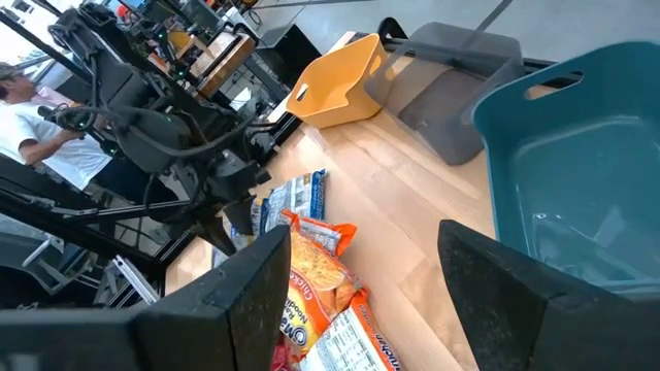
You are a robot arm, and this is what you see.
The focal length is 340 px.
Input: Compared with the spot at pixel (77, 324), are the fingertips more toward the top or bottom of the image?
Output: The fingertips are nearer the top of the image than the spot at pixel (77, 324).
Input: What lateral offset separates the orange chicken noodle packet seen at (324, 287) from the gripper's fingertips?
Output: Close to 1.6 cm to the left.
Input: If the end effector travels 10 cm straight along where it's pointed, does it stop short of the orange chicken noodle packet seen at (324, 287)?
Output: Yes
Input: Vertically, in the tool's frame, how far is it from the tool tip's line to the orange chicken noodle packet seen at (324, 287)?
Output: Target offset 17.5 cm down.
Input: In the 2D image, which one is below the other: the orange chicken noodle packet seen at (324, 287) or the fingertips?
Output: The orange chicken noodle packet seen at (324, 287) appears below the fingertips in the 2D image.
